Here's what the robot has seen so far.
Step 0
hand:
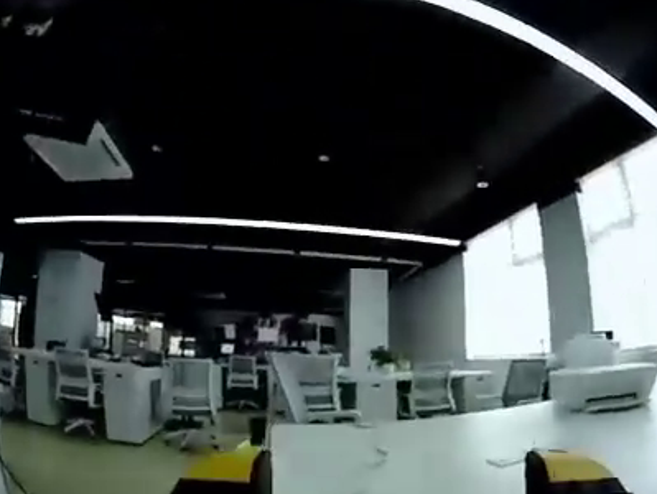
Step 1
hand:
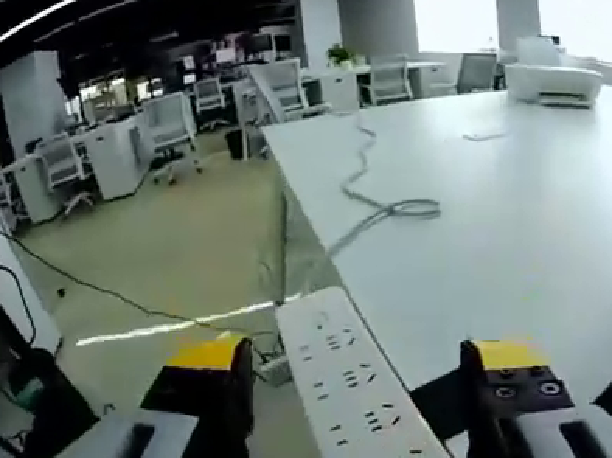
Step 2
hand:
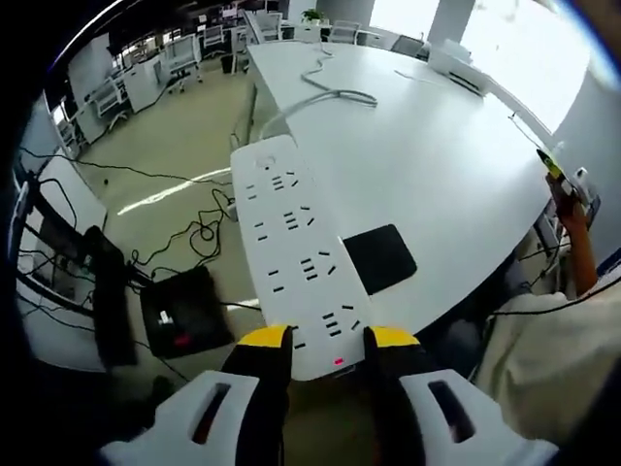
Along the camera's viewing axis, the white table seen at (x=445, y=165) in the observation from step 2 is 0.25 meters out.
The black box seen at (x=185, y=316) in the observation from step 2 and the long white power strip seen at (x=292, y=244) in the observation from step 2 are 0.86 meters apart.
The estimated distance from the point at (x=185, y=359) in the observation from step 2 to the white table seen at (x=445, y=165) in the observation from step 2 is 1.13 meters.
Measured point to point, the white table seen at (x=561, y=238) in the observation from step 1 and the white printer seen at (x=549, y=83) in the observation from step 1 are 1.08 meters apart.
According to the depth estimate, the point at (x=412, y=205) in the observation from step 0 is 4.11 meters from the camera.
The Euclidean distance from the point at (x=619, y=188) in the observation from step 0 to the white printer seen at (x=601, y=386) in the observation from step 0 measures 2.46 meters.
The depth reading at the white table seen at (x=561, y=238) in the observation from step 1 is 0.32 meters.
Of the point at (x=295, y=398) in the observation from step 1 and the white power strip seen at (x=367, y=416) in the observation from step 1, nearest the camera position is the white power strip seen at (x=367, y=416) in the observation from step 1.
